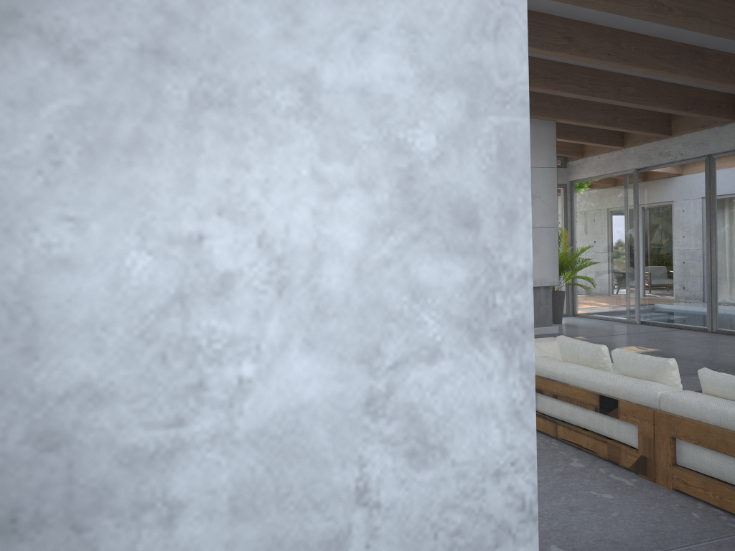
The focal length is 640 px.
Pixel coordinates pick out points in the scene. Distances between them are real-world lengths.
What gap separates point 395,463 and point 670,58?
7.96 m

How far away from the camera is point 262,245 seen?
0.56 m

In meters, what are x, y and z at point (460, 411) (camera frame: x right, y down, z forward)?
(0.09, 0.14, 0.63)

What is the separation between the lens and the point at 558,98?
9558mm

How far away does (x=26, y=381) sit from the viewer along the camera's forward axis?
504 millimetres

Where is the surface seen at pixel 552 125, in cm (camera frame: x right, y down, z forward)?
(297, -242, 1024)

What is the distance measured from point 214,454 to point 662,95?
31.3ft

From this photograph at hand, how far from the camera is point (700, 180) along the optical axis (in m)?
9.98

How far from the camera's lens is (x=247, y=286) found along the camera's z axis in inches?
22.1

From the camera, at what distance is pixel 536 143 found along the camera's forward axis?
10157mm

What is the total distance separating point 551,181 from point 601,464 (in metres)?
7.04

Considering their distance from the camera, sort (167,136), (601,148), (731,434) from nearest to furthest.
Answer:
1. (167,136)
2. (731,434)
3. (601,148)

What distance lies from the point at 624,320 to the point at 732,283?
2.31m

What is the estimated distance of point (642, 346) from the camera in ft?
28.5

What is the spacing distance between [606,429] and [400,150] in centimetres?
385

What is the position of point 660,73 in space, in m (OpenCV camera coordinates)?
(3.36, -2.31, 7.29)

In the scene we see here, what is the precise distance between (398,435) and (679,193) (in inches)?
437

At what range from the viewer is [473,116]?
24.9 inches

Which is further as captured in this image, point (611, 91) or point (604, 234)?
point (604, 234)

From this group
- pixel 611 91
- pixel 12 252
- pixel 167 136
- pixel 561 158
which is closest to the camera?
pixel 12 252

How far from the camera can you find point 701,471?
3.33 meters

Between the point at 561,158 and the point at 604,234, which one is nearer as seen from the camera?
the point at 604,234

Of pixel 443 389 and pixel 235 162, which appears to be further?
pixel 443 389
